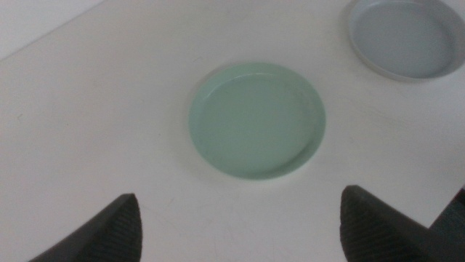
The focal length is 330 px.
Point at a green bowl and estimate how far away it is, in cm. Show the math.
Position in the image: (257, 121)
Opposite edges: (189, 120), (325, 120)
Size in the image = 325 − 189 = 136 px
Physical size ≈ 18.8 cm
Depth = focal length × physical size ÷ size in the image = 330 × 18.8 ÷ 136 = 45.6 cm
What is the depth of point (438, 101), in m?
0.476
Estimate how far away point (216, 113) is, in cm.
47.7
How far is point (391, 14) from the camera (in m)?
0.562
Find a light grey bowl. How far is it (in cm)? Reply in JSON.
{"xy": [407, 32], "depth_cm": 54.1}
